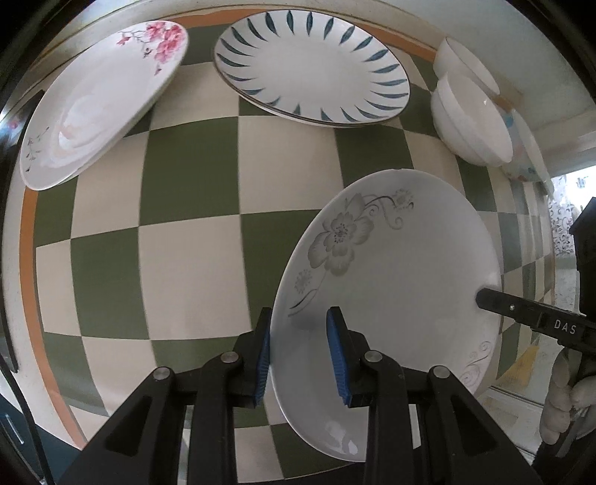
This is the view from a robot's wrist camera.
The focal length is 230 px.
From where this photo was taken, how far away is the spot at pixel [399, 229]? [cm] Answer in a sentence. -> The spot at pixel [399, 229] is at a depth of 14.3 cm.
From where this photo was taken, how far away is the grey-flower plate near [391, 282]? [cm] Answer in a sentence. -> The grey-flower plate near [391, 282] is at a depth of 14.5 cm.
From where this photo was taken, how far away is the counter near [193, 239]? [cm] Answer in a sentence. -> The counter near [193, 239] is at a depth of 13.5 cm.
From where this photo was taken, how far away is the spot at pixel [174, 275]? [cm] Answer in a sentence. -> The spot at pixel [174, 275] is at a depth of 13.1 cm.
